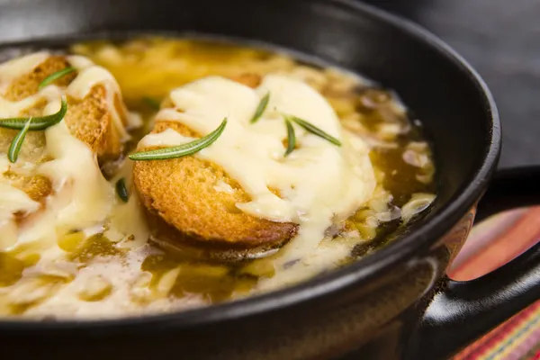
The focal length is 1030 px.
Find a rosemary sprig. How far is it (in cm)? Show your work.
Location: (181, 148)
Opposite edges: (131, 159), (224, 129)
Span in pixels = √((224 − 131)² + (159 − 129)²) = 98 px
Real span ≈ 2.3 cm
Distance from the camera = focal length × real span / span in pixels = 1030 × 2.3 / 98 = 24.2 cm
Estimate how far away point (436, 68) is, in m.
0.293
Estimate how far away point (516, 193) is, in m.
0.239
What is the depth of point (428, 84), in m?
0.297
